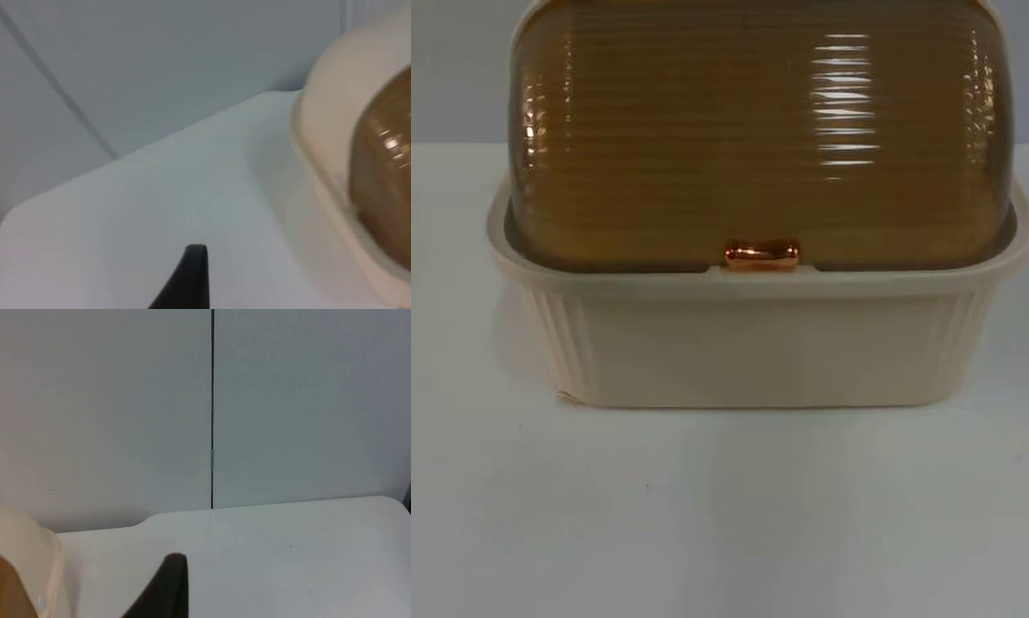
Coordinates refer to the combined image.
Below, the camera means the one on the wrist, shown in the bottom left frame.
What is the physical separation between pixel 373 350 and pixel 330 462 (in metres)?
0.21

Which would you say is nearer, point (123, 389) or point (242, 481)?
point (123, 389)

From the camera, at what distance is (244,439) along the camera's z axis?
0.66 metres

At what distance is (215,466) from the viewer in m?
0.69

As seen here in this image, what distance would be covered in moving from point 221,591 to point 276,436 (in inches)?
10.65

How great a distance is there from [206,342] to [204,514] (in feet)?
1.11

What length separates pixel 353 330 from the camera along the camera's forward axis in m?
0.55

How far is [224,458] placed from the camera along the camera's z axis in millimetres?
685

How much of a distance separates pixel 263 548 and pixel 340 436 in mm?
235

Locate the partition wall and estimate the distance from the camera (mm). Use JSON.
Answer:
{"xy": [289, 405], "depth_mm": 625}

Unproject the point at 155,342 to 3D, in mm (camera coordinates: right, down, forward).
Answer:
(-68, -180, 537)

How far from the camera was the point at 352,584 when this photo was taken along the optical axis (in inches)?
24.72

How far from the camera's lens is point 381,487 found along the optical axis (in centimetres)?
77.8

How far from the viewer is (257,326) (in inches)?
21.06

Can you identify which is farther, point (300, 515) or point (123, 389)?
point (300, 515)

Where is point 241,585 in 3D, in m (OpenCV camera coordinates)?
(0.058, 0.177, 0.629)

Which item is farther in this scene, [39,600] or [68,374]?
[68,374]

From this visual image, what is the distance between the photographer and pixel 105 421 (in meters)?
0.61
